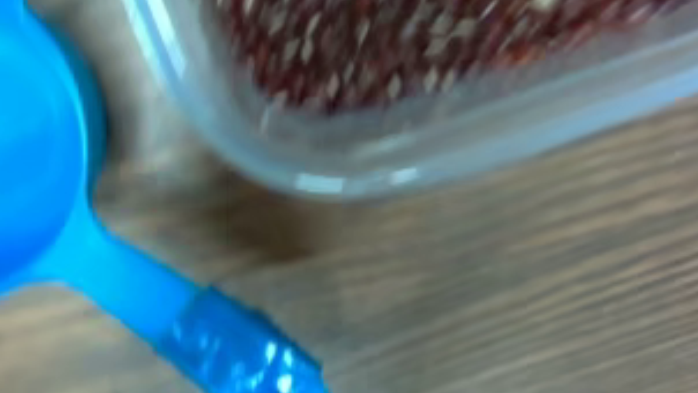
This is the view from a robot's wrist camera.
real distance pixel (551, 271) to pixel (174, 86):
15 cm
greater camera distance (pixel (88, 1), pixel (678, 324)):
pixel (678, 324)
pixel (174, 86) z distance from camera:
16 cm
